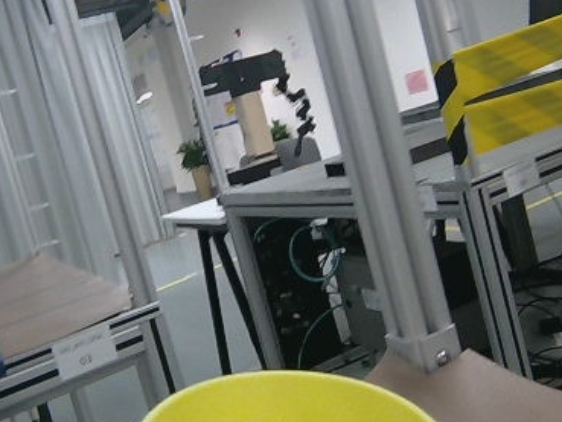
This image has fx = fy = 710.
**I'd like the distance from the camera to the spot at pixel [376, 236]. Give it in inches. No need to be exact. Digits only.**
25

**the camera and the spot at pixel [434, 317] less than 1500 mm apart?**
Yep

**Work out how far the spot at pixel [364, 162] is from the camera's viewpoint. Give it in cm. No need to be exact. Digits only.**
60

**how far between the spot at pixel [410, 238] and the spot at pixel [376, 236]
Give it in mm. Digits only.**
29

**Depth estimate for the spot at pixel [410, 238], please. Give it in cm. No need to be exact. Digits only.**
62

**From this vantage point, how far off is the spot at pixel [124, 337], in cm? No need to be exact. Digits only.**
114

